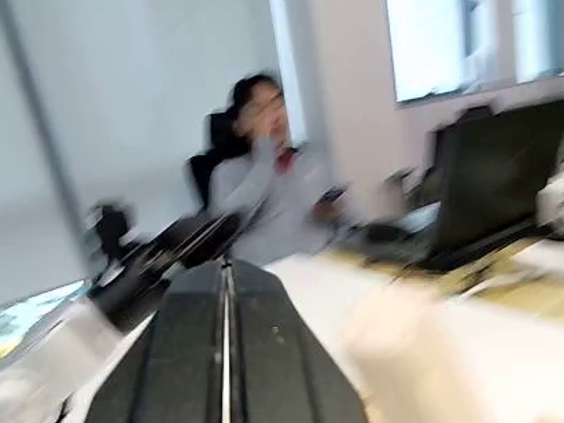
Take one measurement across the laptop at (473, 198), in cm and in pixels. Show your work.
Physical span ≈ 34.6 cm
Endpoints: (418, 265), (557, 100)
Span in the image = √((557 - 418)² + (265 - 100)²) = 216 px
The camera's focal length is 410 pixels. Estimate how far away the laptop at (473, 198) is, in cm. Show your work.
Distance from the camera = focal length · physical span / span in the image = 410 · 34.6 / 216 = 65.7 cm
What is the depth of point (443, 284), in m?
0.637
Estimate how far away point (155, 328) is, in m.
0.070
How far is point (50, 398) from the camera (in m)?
0.294
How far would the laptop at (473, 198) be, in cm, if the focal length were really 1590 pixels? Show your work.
Distance from the camera = focal length · physical span / span in the image = 1590 · 34.6 / 216 = 254.7 cm
